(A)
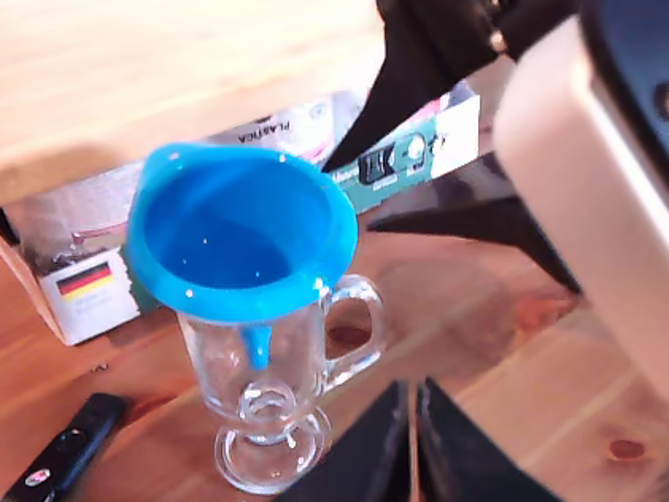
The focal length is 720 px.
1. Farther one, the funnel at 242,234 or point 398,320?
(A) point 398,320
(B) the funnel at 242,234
A
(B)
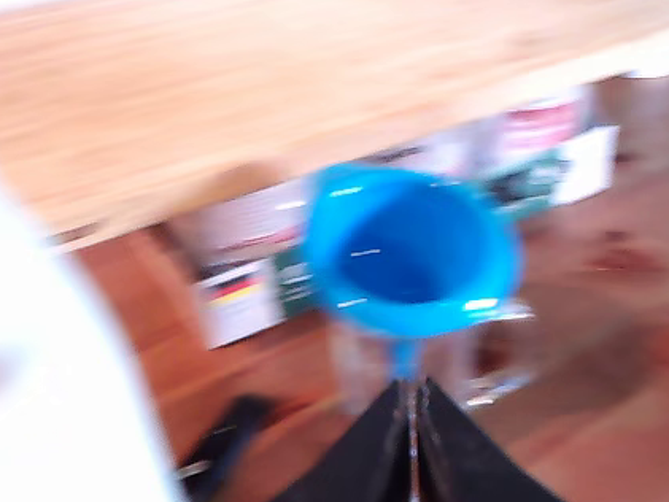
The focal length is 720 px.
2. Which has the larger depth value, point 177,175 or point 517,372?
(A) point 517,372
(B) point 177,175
A
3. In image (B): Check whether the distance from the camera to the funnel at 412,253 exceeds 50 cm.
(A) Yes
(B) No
B
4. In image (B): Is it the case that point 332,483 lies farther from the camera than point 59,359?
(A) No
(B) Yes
A
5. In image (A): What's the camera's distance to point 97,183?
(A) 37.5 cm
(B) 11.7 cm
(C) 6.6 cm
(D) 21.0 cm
A
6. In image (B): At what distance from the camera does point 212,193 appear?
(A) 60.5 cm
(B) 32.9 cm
B
